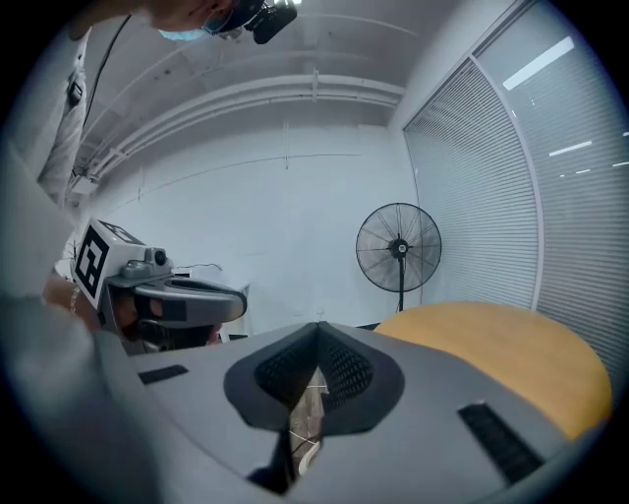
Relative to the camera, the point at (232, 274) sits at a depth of 1.69 meters.
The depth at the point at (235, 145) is 1.58 meters.
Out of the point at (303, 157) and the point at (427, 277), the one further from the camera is the point at (303, 157).
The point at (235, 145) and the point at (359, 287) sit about 2.44 meters from each other.
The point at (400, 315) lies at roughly 0.72 meters from the camera.
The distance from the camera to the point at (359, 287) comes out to 1.75 meters.
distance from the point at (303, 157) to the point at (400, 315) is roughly 1.85 meters
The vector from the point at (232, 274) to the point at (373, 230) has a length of 1.68 meters.
